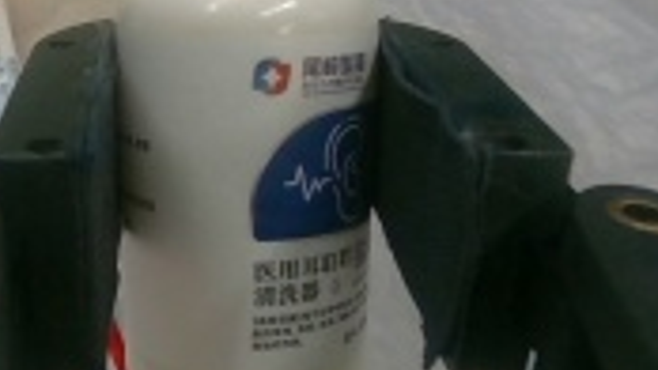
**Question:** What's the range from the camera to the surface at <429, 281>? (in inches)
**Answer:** 3.6 inches

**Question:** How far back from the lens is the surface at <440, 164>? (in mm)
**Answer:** 88 millimeters

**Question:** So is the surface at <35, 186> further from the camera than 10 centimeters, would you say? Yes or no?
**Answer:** no

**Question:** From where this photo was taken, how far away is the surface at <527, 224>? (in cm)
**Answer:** 8.3 centimeters

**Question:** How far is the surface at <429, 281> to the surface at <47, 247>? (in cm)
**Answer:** 4.0 centimeters

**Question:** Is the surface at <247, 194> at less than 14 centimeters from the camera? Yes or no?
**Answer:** yes

